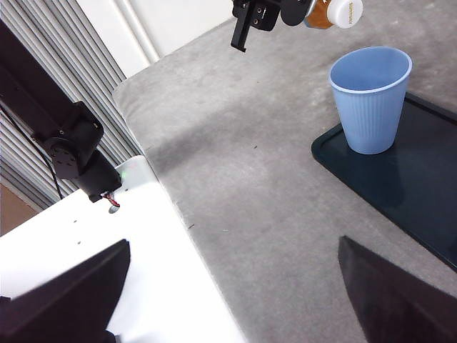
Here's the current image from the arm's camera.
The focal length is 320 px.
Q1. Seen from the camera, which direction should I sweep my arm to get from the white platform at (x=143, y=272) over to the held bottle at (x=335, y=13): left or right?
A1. right

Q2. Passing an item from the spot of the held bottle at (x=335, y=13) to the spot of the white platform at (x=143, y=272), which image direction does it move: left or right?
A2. left

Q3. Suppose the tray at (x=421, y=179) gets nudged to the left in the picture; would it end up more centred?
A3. yes

